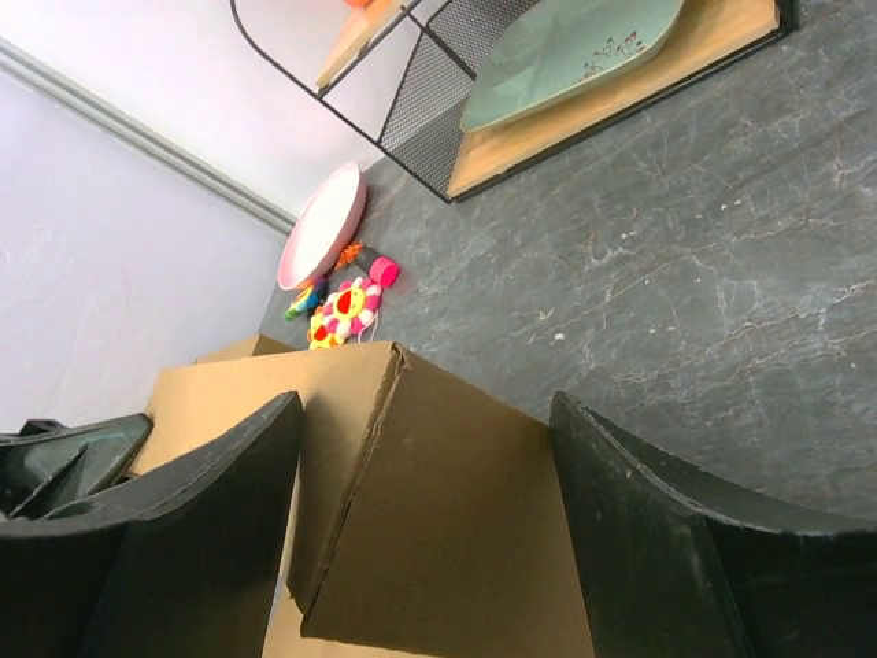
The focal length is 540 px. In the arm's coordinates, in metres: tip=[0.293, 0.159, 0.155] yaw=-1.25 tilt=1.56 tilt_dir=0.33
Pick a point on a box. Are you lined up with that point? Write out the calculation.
Box: at (433, 551)
Going straight down, the gripper lands at: (429, 405)
Offset right in the image ≈ 0.002 m
Offset up in the image ≈ -0.040 m
Image right, in the arm's axes = (cos(yaw), sin(yaw)) = (cos(-1.25), sin(-1.25)) = (0.315, -0.949)
Image up, in the arm's axes = (-sin(yaw), cos(yaw)) = (0.949, 0.315)
Move = offset right × image right + offset up × image up = 0.002 × (0.315, -0.949) + (-0.040) × (0.949, 0.315) = (-0.037, -0.014) m
New position = tip + move = (0.293, 0.159) + (-0.037, -0.014) = (0.256, 0.145) m
Distance to move = √((-0.037)² + (-0.014)²) = 0.040 m
Lined up (within 0.02 m)? 0.040 ≥ 0.02, so no
